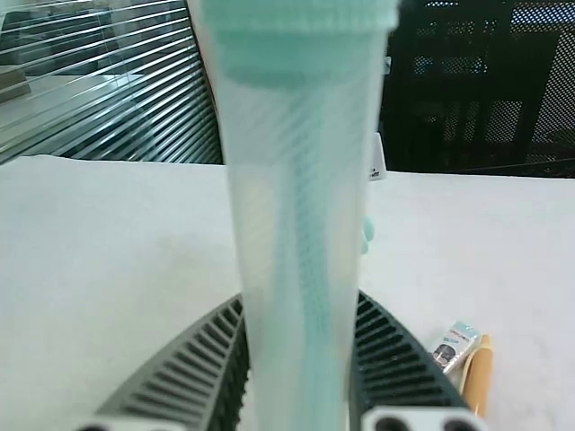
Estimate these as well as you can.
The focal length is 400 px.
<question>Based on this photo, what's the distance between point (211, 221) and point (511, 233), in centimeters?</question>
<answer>about 25.8 centimeters</answer>
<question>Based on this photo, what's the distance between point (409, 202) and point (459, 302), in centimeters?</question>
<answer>about 12.2 centimeters</answer>
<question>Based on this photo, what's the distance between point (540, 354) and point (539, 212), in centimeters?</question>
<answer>about 14.6 centimeters</answer>
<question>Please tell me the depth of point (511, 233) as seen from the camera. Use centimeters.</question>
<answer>about 32.3 centimeters</answer>
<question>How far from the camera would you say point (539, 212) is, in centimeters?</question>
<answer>about 33.9 centimeters</answer>
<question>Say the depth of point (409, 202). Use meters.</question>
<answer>about 0.375 meters</answer>
